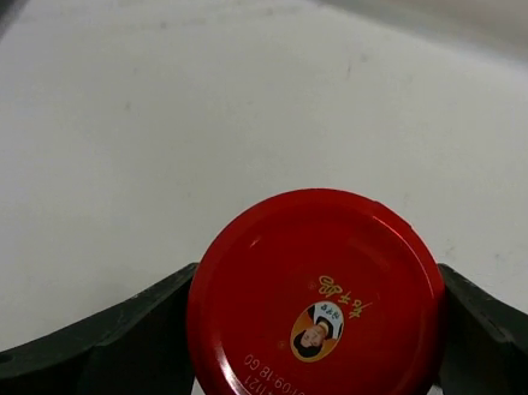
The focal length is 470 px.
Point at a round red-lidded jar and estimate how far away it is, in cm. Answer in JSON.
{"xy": [315, 315], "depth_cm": 11.5}
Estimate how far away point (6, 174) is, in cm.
36.2
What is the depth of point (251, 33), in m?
0.439
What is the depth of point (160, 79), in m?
0.409
